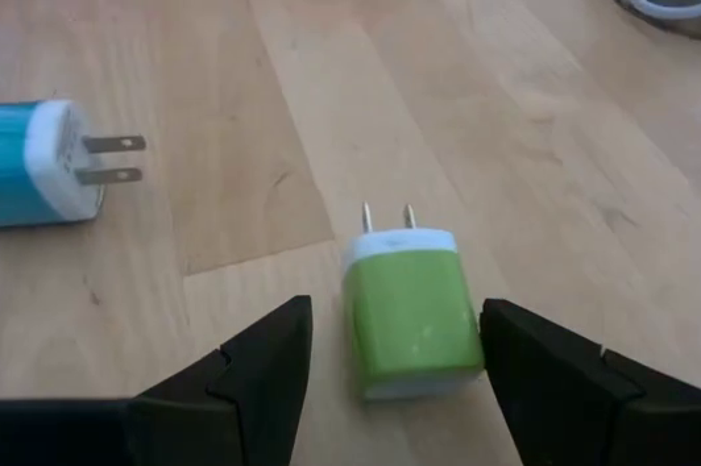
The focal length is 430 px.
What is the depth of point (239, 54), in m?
0.191
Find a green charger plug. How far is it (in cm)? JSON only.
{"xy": [409, 310], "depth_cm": 9.7}
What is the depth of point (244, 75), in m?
0.183
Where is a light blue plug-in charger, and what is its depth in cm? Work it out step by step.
Position in the image: (19, 175)
Endpoints: (33, 102), (40, 222)
Apparent size = √((40 - 33)² + (222 - 102)²) = 120 px
Actual size ≈ 3.3 cm
Distance from the camera = focal length · actual size / apparent size = 430 · 3.3 / 120 = 11.8 cm
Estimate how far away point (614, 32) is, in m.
0.229
